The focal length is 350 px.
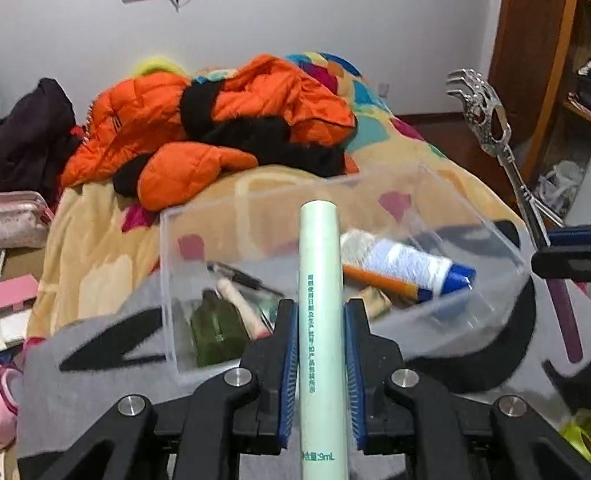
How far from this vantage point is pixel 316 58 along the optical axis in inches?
39.84

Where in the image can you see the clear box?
(341, 253)

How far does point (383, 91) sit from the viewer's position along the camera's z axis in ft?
6.678

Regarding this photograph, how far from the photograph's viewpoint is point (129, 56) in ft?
4.611

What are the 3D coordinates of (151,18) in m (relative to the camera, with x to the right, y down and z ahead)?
(-0.712, -1.030, 1.320)

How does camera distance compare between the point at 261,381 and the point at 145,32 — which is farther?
the point at 145,32

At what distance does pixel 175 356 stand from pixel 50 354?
16.9cm

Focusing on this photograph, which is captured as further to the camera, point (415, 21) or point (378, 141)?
point (415, 21)

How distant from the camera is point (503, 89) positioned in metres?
1.932

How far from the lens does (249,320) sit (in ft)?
0.888

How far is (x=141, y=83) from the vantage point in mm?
693

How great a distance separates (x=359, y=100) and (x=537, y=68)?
1.548 m

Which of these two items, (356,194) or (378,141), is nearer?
(356,194)

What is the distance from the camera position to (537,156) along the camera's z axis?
1274 millimetres

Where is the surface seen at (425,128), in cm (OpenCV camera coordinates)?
(88.9, -77.2, 221.9)

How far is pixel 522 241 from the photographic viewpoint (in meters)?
0.351

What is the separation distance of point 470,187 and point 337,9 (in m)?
1.468

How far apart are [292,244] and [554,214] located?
59.73 inches

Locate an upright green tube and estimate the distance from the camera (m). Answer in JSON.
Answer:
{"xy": [322, 345], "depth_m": 0.108}
